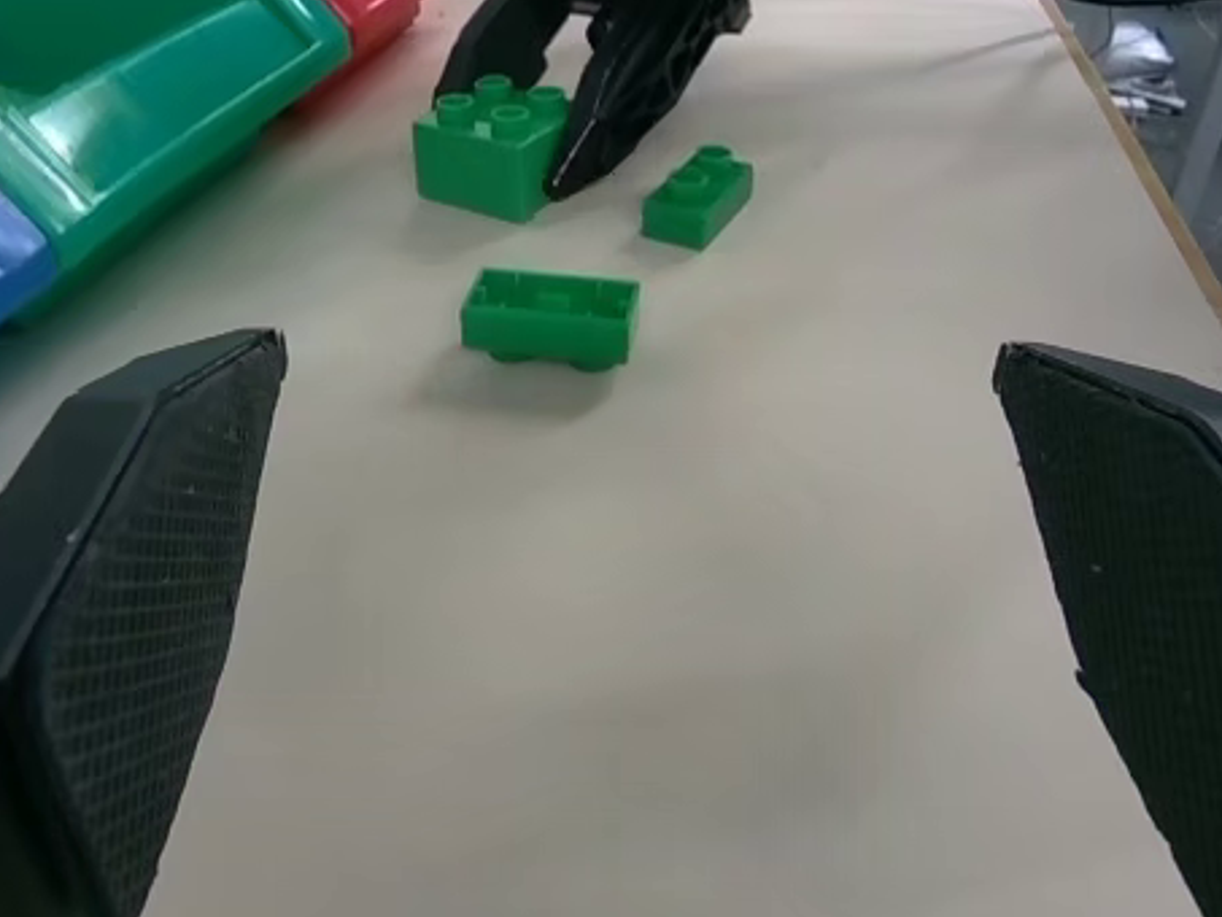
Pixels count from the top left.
wondering how long the green block @ [519, 314] is
Report lengths in m. Answer: 0.034 meters
